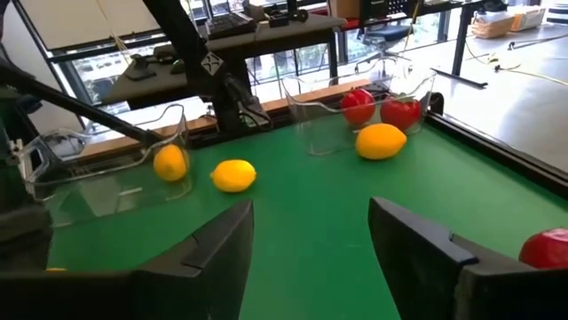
From which side should air be blown at the lemon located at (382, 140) to move it toward the photo's middle, right or left? -> right
Which direction, left or right, is a sideways-moving arm going if it passes over the lemon before the red tomato-like fruit located at (543, 254)? -> right
Suppose a sound pulse were emitted from the camera. Which would it hit later, the lemon or the red tomato-like fruit located at (543, 254)? -> the lemon
If two balls were rolled at equal speed straight from the camera, one to the lemon and one to the red tomato-like fruit located at (543, 254), which object would be hit later, the lemon or the red tomato-like fruit located at (543, 254)? -> the lemon
Drag the red tomato-like fruit located at (543, 254) horizontally toward the nearest side edge of the frame. Which of its sides is at the back, right or left? -> left
